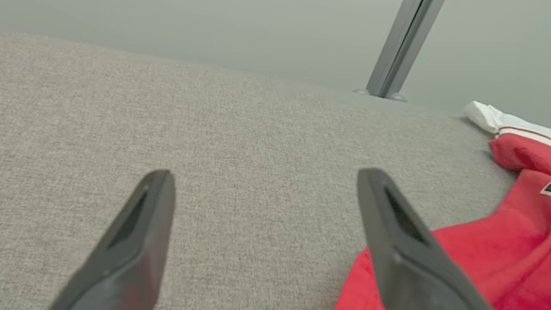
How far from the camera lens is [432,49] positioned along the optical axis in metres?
0.761

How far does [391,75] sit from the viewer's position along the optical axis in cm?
78.4

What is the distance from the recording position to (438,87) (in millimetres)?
808

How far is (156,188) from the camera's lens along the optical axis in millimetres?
99

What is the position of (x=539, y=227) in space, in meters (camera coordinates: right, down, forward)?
(0.158, 0.044, 0.282)

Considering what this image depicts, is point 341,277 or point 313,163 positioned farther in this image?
point 313,163

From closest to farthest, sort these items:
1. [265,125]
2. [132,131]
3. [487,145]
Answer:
1. [132,131]
2. [265,125]
3. [487,145]

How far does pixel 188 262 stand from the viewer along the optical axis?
23.4 centimetres

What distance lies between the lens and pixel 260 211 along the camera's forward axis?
10.85 inches

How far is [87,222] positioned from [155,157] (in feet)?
0.210

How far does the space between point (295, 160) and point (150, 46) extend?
45.7cm

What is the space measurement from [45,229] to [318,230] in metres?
0.144

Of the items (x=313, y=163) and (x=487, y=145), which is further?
(x=487, y=145)

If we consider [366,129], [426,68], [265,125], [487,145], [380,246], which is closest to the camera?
[380,246]

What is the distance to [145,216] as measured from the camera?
92 millimetres

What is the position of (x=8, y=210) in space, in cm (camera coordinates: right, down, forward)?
(-13.3, 2.8, 23.4)

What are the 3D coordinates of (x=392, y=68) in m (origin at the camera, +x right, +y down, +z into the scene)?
(0.196, -0.144, 0.776)

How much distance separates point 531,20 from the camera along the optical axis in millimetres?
738

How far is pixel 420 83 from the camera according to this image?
80.0 cm

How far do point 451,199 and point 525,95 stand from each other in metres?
0.604

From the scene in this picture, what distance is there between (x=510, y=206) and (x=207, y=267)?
0.686 feet

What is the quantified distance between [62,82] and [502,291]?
314 millimetres
